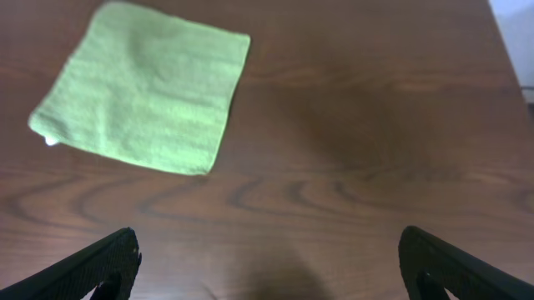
remaining end effector advance to the cloth at (134, 107): 37.5 centimeters.
the cloth at (134, 107) lateral side vs the fingertips: Left.
